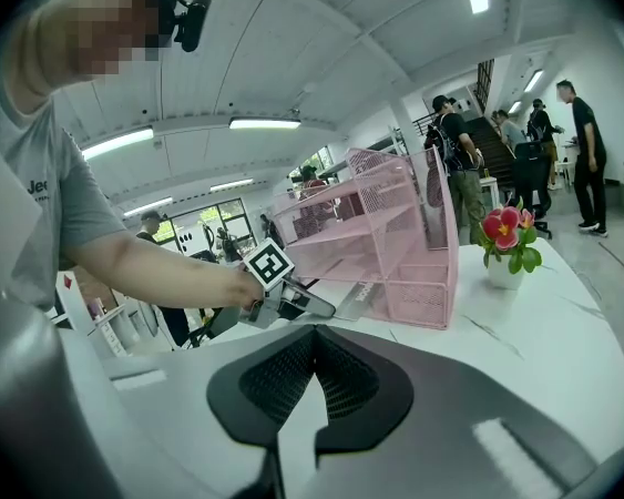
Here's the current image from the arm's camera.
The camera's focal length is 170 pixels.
Tell me which of pixel x=464, y=311 and pixel x=421, y=115 is more distant from the lens. Reply in plain English.
Seen from the camera, of pixel x=464, y=311 and pixel x=421, y=115 the further one is pixel x=421, y=115.
I'd like the distance from the camera to pixel x=392, y=148. Use metres. Round it. Reply in plain English.
The camera sees pixel x=392, y=148 at a depth of 2.4 m.
Could you check if pixel x=245, y=195 is closer to the camera than 4 m?
no
Could you estimate how far pixel x=295, y=90 is from the camera? Use metres. Round it. Reply in plain English.
The depth of pixel x=295, y=90 is 1.9 m.
distance pixel x=464, y=311 and pixel x=392, y=148
Use metres. Round it. Reply in plain English.
Measured in 3D, the distance from pixel x=464, y=311 to pixel x=392, y=148 is 3.0 m.
how far pixel x=421, y=115 from pixel x=185, y=154
Use metres. Round it. Reply in plain English.
Measured in 3D, the distance from pixel x=421, y=115 to pixel x=185, y=154 is 8.8 m.
